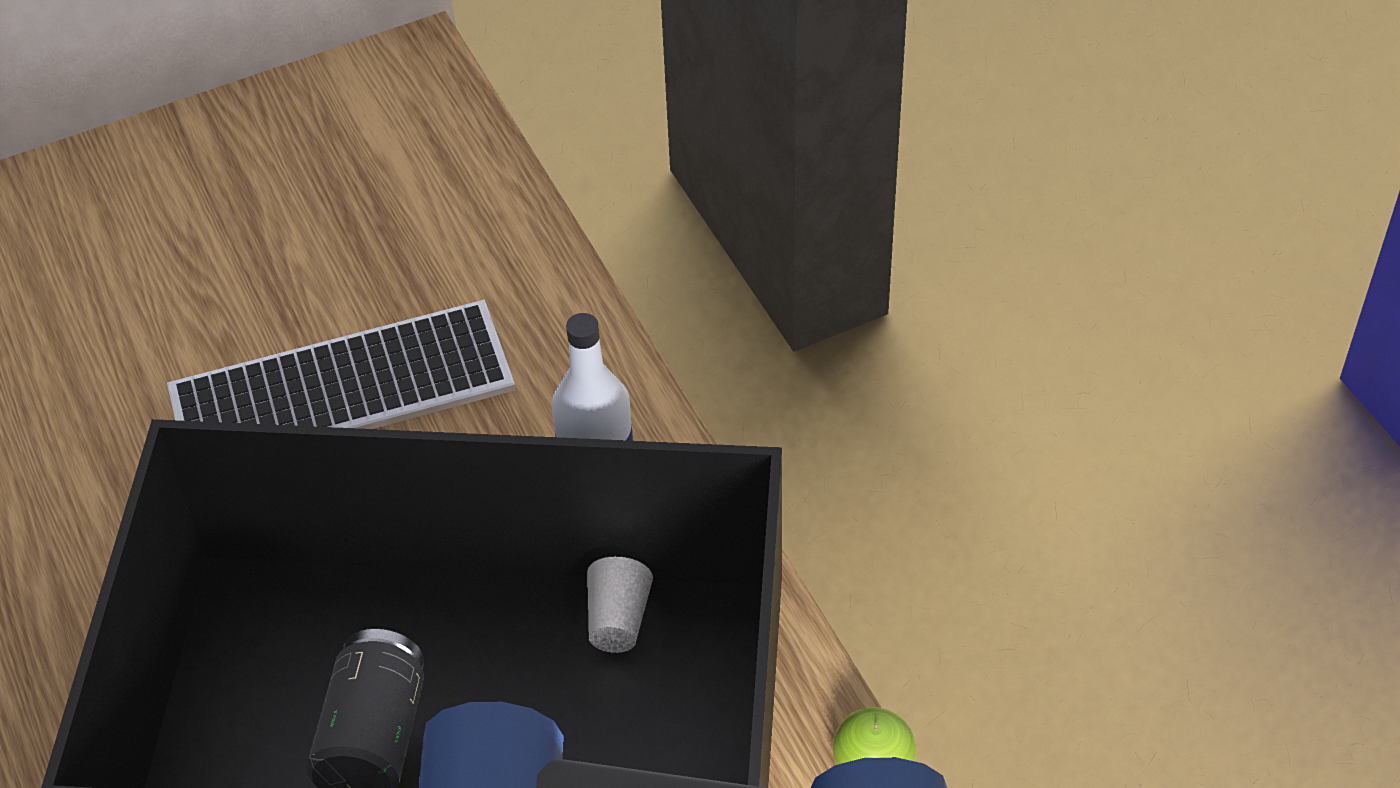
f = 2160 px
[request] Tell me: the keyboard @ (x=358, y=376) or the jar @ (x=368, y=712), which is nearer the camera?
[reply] jar
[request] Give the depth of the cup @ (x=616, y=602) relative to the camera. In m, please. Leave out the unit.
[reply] 2.10
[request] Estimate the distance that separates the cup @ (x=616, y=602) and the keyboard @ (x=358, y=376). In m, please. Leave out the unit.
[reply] 0.44
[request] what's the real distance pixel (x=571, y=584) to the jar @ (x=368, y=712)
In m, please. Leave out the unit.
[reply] 0.32
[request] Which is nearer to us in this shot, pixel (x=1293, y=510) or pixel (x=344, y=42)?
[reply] pixel (x=344, y=42)
